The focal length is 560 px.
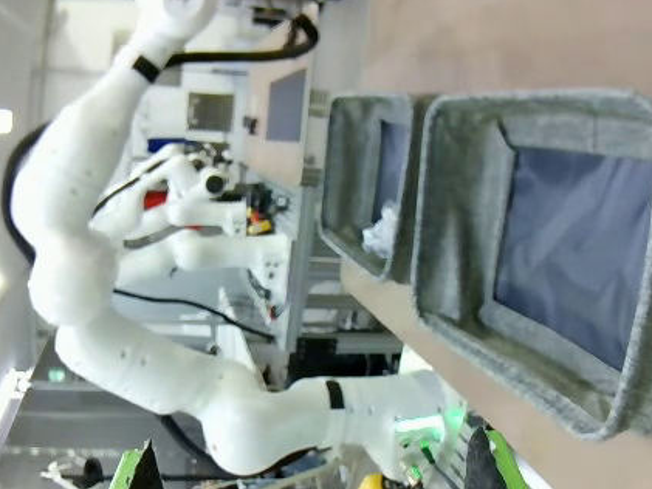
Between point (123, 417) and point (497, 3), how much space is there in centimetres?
512.9

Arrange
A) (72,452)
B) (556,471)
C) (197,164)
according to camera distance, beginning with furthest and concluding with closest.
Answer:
1. (72,452)
2. (197,164)
3. (556,471)

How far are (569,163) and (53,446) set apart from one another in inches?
185.64

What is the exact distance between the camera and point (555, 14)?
478mm

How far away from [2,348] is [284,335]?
3.620 meters

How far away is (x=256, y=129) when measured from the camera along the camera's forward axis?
99.97 inches

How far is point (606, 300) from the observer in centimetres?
40.7

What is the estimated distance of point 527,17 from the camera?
1.709ft

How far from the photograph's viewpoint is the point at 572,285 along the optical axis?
0.447m

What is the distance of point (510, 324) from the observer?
1.708ft

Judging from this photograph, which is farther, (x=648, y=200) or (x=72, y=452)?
(x=72, y=452)

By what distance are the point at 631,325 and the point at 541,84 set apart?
0.808ft

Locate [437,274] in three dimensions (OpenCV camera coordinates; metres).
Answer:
(0.111, 0.029, 0.561)

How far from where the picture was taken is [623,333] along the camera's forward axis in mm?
385

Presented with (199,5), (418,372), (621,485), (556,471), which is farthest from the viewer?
(418,372)

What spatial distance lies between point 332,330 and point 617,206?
184.6cm

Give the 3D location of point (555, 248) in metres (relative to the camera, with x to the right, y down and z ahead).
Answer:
(0.201, 0.000, 0.472)

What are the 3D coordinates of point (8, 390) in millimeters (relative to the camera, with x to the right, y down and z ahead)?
(-2843, 1265, 4427)

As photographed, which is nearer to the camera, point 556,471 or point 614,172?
point 614,172

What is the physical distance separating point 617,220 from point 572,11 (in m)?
0.198

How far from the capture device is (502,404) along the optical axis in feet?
1.752

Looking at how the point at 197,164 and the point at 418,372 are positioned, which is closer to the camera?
the point at 418,372

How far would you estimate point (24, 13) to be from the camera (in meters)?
4.409
